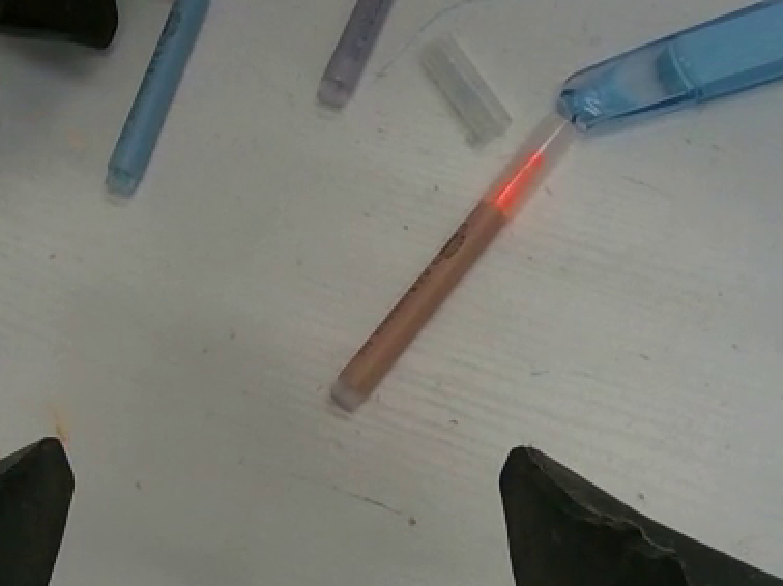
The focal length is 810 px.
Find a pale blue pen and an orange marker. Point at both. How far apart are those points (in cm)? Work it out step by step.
Pale blue pen: at (131, 158), depth: about 27.9 cm
Orange marker: at (549, 141), depth: about 27.4 cm
Gap across the image: about 14.3 cm
Depth gap = 27.9 - 27.4 = 0.5 cm
Distance = sqrt(gap across the image^2 + depth gap^2) = sqrt(14.3^2 + 0.5^2) = 14.3 cm
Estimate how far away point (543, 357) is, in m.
0.265
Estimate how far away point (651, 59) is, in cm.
27.3
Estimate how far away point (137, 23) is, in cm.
29.6
